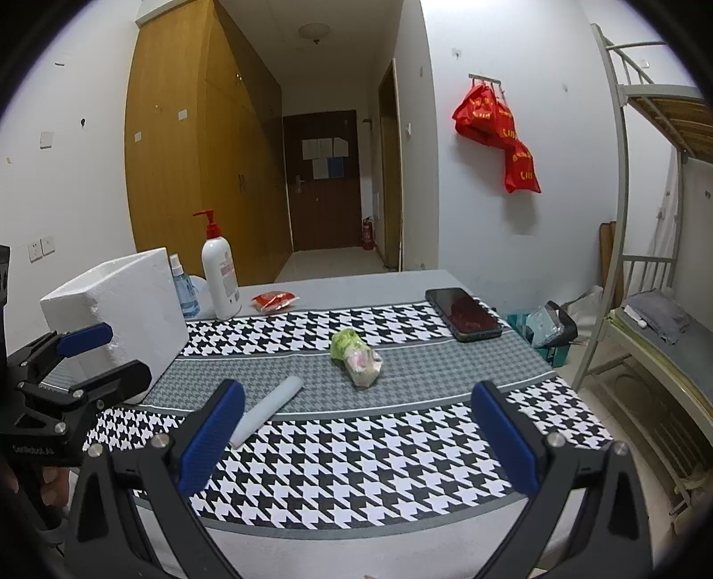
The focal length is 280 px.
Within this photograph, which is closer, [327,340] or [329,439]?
[329,439]

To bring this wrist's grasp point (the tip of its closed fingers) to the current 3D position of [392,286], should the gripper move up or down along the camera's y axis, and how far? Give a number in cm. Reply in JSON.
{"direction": "up", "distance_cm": 7.0}

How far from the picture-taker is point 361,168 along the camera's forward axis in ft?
11.587

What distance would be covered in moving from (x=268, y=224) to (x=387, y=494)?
9.383 feet

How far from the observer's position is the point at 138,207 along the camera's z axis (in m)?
1.225

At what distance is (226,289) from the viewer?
44.6 cm

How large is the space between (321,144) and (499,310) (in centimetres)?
322.2

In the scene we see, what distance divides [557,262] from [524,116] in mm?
939

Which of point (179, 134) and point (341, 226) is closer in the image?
point (179, 134)

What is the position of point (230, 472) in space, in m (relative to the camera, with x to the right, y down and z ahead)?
(-0.112, 0.151, 0.189)

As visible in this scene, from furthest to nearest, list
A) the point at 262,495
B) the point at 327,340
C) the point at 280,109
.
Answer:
the point at 280,109, the point at 327,340, the point at 262,495

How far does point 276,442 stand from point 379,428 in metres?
0.099

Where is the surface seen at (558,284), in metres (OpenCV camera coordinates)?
(1.372, -0.125, 1.491)

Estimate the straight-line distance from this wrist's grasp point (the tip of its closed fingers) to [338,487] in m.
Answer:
0.124

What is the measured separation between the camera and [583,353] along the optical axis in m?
1.323

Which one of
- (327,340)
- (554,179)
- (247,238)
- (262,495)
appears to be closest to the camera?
(262,495)

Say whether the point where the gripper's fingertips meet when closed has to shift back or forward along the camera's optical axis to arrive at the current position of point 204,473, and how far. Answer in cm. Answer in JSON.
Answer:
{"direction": "back", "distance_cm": 6.4}

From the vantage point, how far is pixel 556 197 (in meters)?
1.253

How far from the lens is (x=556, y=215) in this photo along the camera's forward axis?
130.0 cm

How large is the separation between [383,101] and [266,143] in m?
1.325

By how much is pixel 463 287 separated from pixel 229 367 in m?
0.449

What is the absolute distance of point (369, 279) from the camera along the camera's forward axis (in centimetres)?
59.4

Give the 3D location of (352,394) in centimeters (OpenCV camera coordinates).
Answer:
(-0.5, 9.9, 28.5)

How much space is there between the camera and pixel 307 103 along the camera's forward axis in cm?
307.2

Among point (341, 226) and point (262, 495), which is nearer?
point (262, 495)

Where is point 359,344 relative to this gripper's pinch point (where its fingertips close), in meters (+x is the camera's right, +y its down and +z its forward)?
(0.002, 0.013, 0.195)

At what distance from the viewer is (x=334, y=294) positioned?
53.6 cm
